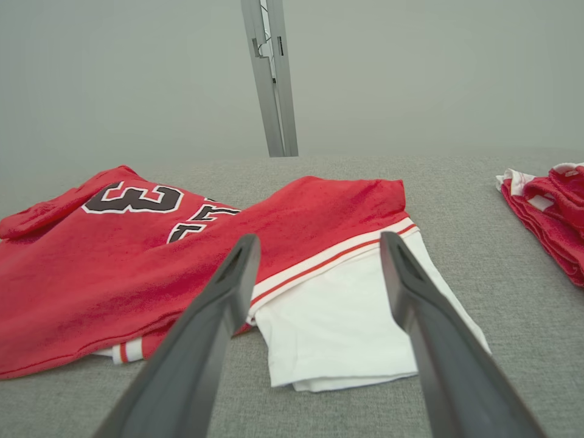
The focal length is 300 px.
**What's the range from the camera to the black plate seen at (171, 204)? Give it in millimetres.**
This image doesn't seem to have a black plate in it.

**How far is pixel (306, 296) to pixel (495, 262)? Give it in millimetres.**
Around 149 mm.

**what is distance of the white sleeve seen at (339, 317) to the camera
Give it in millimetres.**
Around 191 mm.

